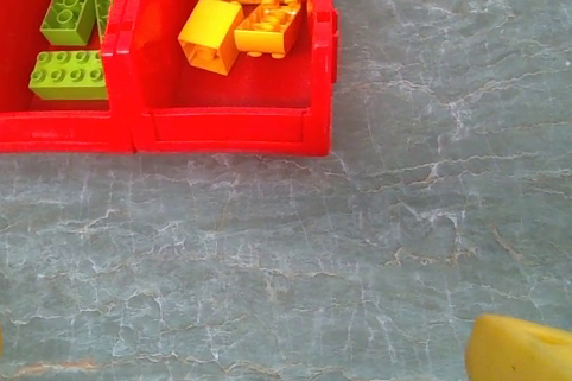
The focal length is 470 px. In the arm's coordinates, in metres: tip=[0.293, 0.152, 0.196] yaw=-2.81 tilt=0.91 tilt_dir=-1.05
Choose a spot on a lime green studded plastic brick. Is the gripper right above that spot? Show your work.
Lime green studded plastic brick: at (64, 76)
Spot straight below the gripper: (311, 362)
Gap right in the picture ≈ -0.163 m
Gap up in the picture ≈ 0.193 m
Picture right, in the arm's axes = (cos(yaw), sin(yaw)) = (cos(-2.81), sin(-2.81)) = (-0.946, -0.326)
Picture up, in the arm's axes = (-sin(yaw), cos(yaw)) = (0.326, -0.946)
Move = gap right · picture right + gap up · picture up = -0.163 · (-0.946, -0.326) + 0.193 · (0.326, -0.946) = (0.217, -0.129) m
New position = tip + move = (0.293, 0.152) + (0.217, -0.129) = (0.510, 0.023) m
Distance to move = √(0.217² + (-0.129)²) = 0.252 m
Lined up (within 0.02 m)? 0.252 ≥ 0.02, so no
